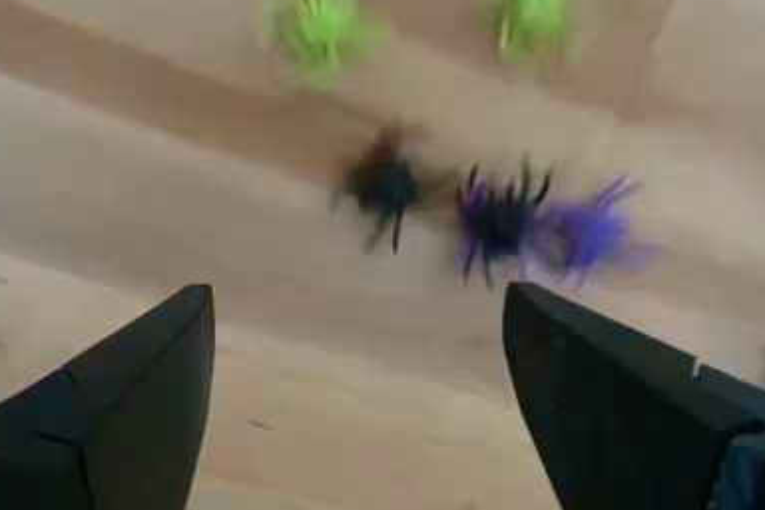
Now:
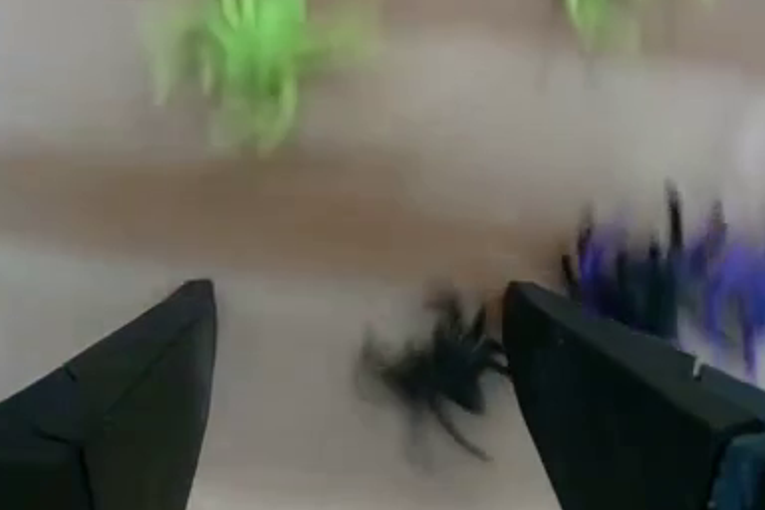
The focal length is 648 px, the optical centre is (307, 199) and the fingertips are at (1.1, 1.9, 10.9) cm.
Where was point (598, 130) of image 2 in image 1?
[503, 120]
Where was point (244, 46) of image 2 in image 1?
[313, 29]
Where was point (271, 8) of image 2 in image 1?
[335, 10]
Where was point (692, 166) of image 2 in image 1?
[554, 153]
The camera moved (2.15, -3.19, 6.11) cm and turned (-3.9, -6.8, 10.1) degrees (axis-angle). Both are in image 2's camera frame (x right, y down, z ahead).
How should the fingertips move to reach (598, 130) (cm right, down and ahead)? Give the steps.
Match in image 1: (503, 120)
Lens distortion: small
Corrected for the turn = (503, 120) rotated by (3.9, 6.8, -10.1) degrees = (571, 28)
Shift in y = 28 - 130 = -102 px
Pixels from centre = 28 - 199 = -171 px
Depth = (focal length * move down - pixels from centre * move ahead) / shift = (648 * (-3.19) - (-171) * 6.11) / (-102) = (-2067.12 - (-1044.81)) / (-102) = -1022.31 / (-102) = 10.0 cm
Right of the camera = (x - centre x) * depth / focal length = (598 - 307) * 10.0 / 648 = 4.5 cm
Down from the camera = (y - centre y) * depth / focal length = (130 - 199) * 10.0 / 648 = -1.1 cm
Offset = (right, down, depth) - fingertips = (4.5, -1.1, 10.0) - (1.1, 1.9, 10.9) = (3.4, -3.0, -0.9) cm
Between the fingers? no
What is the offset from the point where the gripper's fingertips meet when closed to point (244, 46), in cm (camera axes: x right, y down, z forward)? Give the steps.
Match in image 1: (313, 29)
Lens distortion: small
Corrected for the turn = (313, 29) rotated by (3.9, 6.8, -10.1) degrees = (356, -25)
Shift in x = 356 - 244 = 112 px
Pixels from centre = 356 - 307 = 49 px
Depth = (focal length * move right - pixels from centre * move ahead) / shift = (648 * 2.15 - 49 * 6.11) / 112 = (1393.2 - 299.39) / 112 = 1093.81 / 112 = 9.8 cm
Right of the camera = (x - centre x) * depth / focal length = (244 - 307) * 9.8 / 648 = -1.0 cm
Down from the camera = (y - centre y) * depth / focal length = (46 - 199) * 9.8 / 648 = -2.3 cm
Offset = (right, down, depth) - fingertips = (-1.0, -2.3, 9.8) - (1.1, 1.9, 10.9) = (-2.1, -4.2, -1.1) cm
Between the fingers? no
